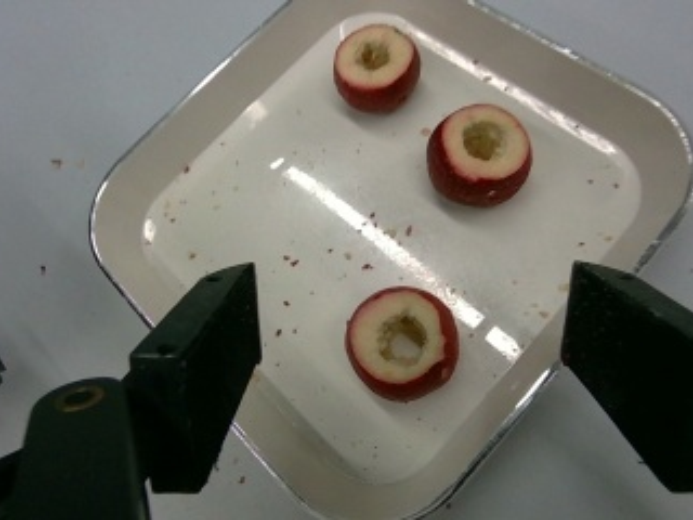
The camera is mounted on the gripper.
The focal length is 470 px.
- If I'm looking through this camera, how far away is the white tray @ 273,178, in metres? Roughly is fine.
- 0.17 m.
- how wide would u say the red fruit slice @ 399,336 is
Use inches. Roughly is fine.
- 1 in.
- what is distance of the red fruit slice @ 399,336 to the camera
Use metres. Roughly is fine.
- 0.13 m.
